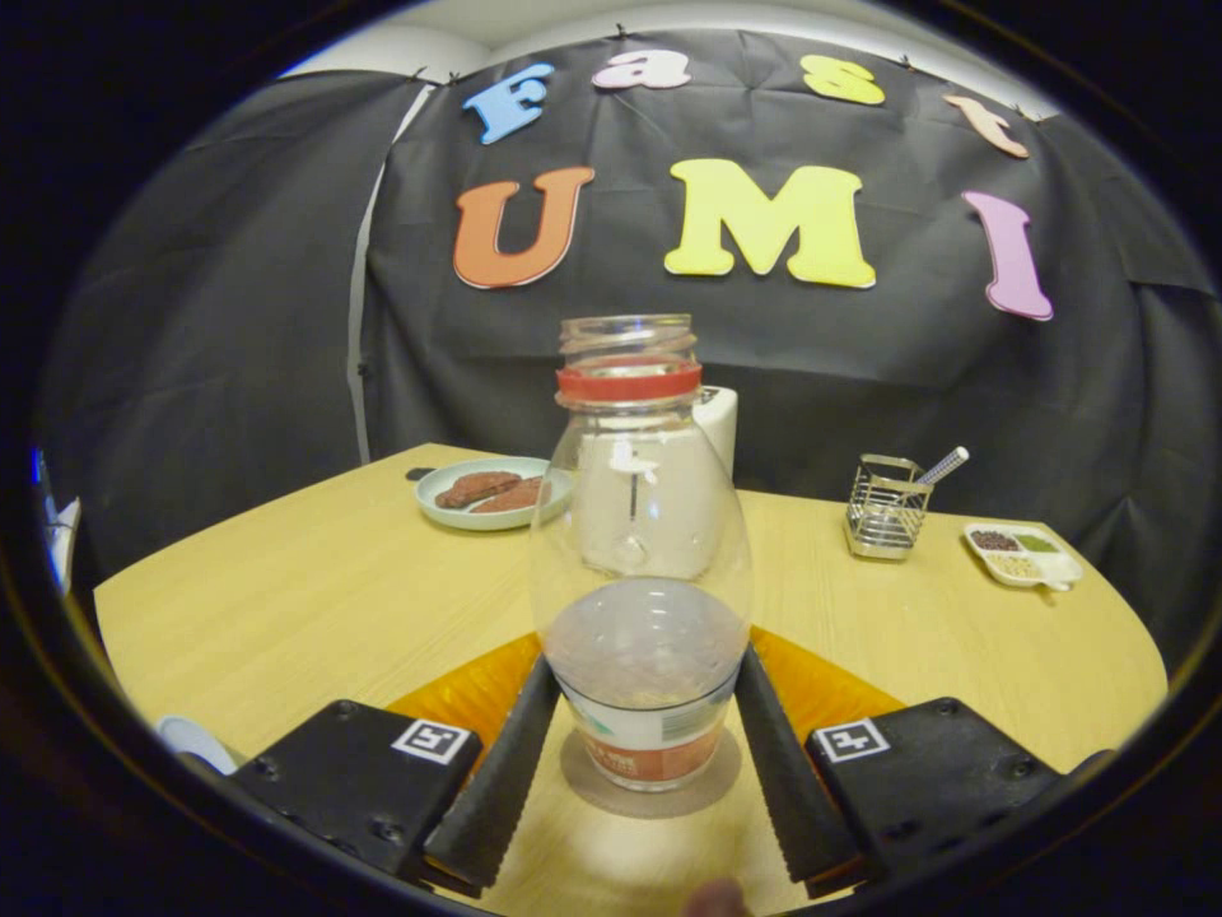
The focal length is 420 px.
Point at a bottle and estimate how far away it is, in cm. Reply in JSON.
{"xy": [640, 552], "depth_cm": 8.8}
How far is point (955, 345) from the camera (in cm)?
49.6
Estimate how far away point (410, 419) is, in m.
0.849
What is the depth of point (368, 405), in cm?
87.4
